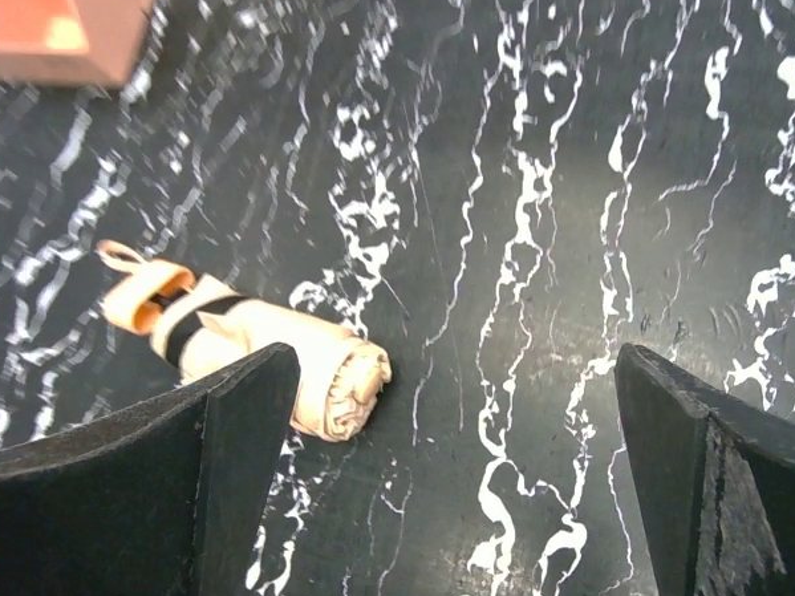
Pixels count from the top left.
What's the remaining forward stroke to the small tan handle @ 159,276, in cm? 16 centimeters
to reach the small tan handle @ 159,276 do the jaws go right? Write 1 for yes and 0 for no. 0
